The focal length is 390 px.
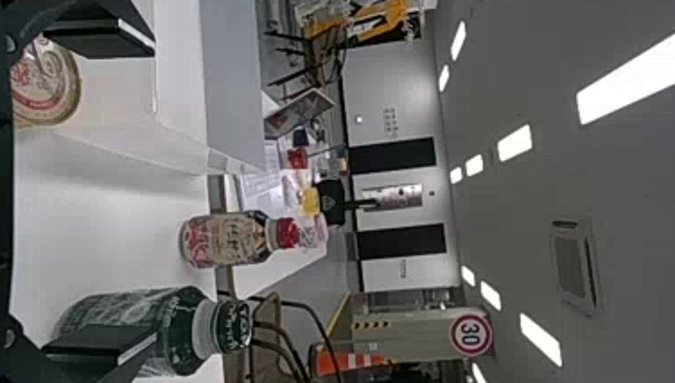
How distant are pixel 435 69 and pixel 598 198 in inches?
210.74

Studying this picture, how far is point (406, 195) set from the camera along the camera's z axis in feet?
24.53

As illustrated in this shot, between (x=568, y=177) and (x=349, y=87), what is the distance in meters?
5.00

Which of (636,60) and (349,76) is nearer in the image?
(636,60)

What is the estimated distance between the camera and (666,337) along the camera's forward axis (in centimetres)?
221.6

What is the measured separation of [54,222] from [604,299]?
135.31 inches

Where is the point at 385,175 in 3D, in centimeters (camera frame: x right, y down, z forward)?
(92.1, -31.6, 757.9)

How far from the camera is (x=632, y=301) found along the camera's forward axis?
249.8cm

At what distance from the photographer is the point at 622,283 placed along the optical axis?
2.60 m

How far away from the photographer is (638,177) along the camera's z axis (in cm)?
236.9

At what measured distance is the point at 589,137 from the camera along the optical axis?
290.1 cm

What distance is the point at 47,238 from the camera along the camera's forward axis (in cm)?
28.0

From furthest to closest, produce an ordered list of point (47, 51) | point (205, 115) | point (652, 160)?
point (652, 160), point (205, 115), point (47, 51)

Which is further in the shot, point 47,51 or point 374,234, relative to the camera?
point 374,234

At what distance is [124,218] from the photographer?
1.194ft

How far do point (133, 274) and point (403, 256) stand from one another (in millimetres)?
7389

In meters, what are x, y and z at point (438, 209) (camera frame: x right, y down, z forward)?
(1.950, 0.344, 7.502)

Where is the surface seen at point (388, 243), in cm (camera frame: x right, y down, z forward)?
(98.6, 100.4, 754.0)

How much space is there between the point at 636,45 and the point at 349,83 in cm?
560.9

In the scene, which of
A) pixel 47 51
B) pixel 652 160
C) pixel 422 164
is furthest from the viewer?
pixel 422 164

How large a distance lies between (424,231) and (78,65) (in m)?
7.54

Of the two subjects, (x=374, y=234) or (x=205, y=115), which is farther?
(x=374, y=234)

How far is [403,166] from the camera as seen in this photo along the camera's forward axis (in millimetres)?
7494
